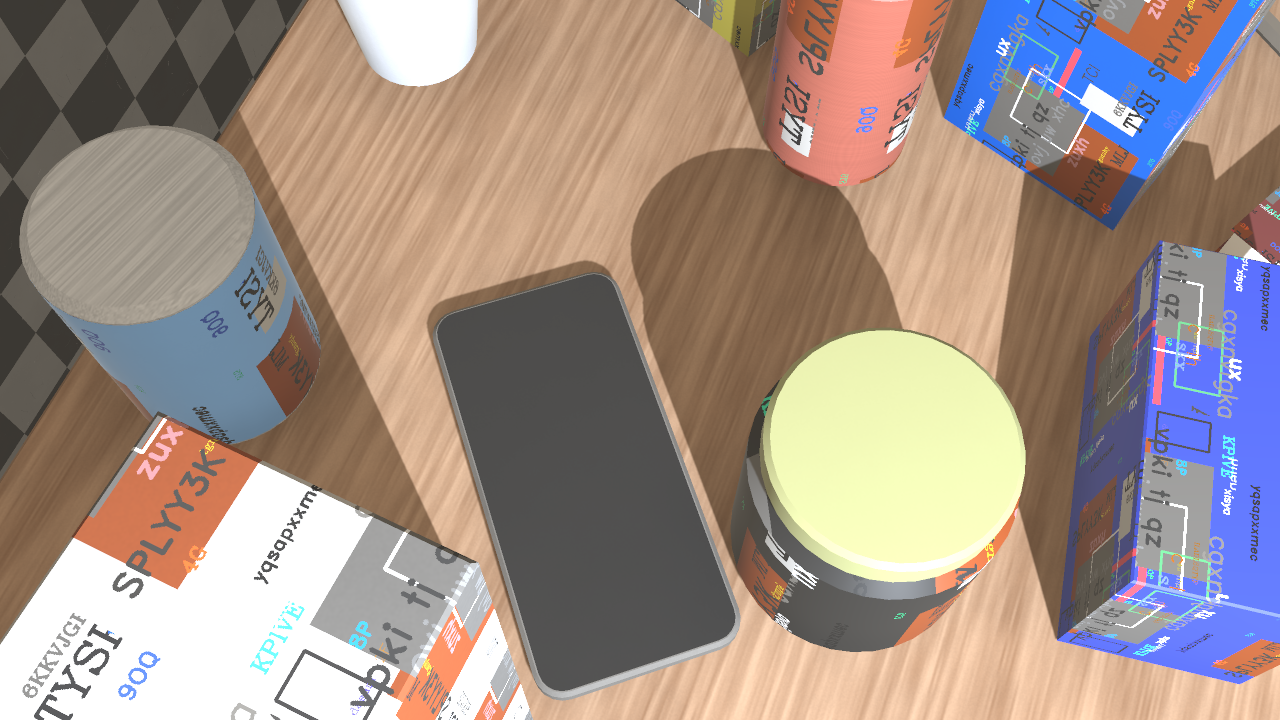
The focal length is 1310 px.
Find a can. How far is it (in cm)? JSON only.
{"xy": [173, 280], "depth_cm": 40.6}
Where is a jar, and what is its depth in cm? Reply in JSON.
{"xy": [875, 488], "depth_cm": 39.4}
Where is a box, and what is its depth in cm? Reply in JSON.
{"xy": [1181, 471], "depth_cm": 41.8}
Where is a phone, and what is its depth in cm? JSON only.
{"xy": [583, 487], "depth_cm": 48.6}
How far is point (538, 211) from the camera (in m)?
0.547
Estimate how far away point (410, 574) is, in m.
0.192
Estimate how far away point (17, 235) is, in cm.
88.4
